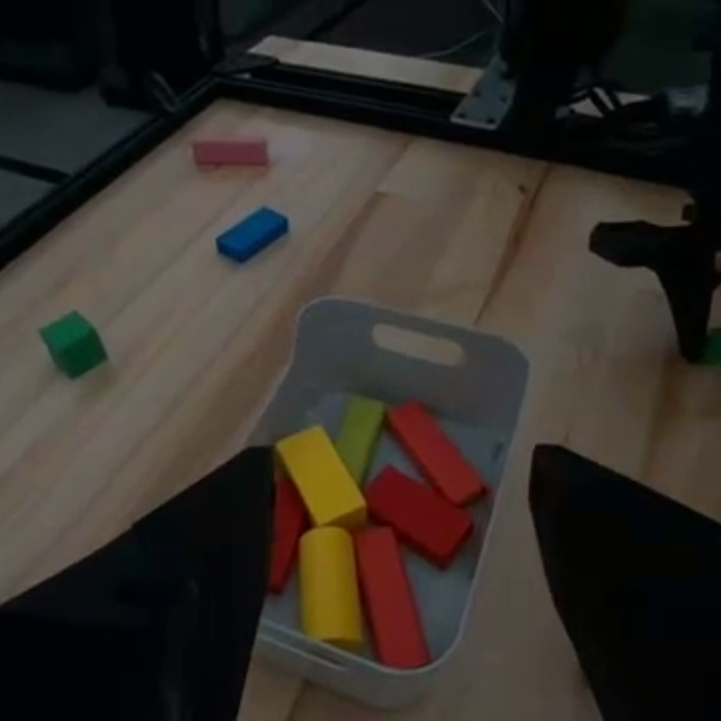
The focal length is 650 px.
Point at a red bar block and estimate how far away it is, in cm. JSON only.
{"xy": [397, 637], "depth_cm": 31.7}
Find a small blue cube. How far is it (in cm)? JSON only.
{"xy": [265, 227], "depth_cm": 55.8}
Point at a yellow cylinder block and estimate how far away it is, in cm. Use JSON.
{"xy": [327, 551], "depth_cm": 33.6}
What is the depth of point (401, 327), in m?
0.39
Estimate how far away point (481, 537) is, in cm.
36.9
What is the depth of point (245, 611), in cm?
8.8
